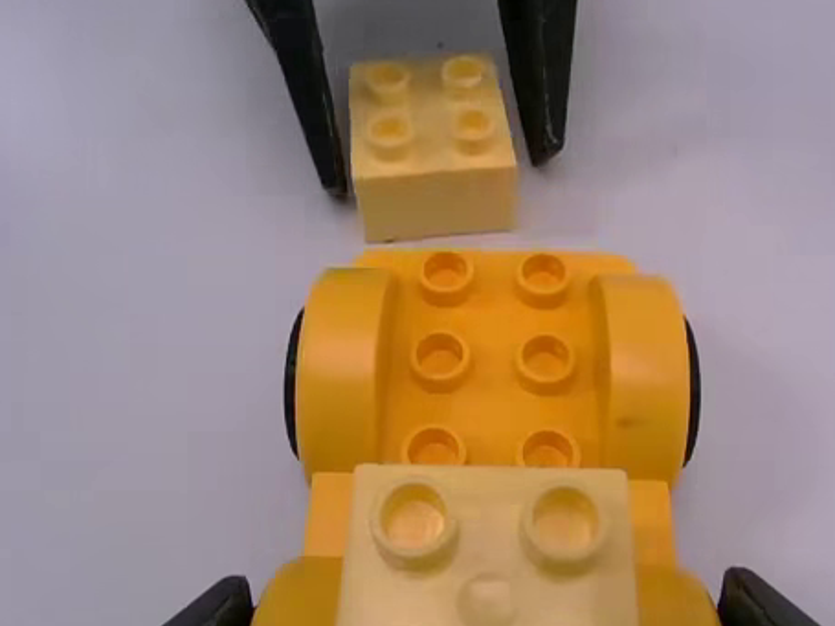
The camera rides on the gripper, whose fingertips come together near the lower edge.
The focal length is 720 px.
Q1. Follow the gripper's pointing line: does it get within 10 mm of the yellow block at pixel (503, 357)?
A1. No.

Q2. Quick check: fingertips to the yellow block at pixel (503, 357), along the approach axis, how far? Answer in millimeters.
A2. Approximately 30 mm.

